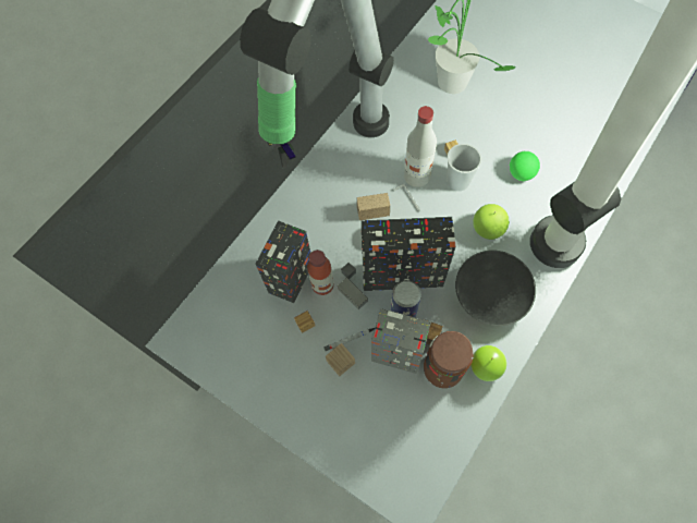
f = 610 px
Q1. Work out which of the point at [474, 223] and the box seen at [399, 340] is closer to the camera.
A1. the box seen at [399, 340]

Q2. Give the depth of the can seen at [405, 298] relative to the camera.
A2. approx. 1106 millimeters

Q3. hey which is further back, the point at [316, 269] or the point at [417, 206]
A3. the point at [417, 206]

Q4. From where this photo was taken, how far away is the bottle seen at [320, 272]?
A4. approx. 1154 millimeters

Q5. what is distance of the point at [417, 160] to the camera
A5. approx. 1249 millimeters

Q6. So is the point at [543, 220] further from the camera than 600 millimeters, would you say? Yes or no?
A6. yes

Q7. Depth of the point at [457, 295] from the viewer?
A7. approx. 1204 millimeters

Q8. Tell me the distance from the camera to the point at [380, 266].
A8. approx. 1135 millimeters

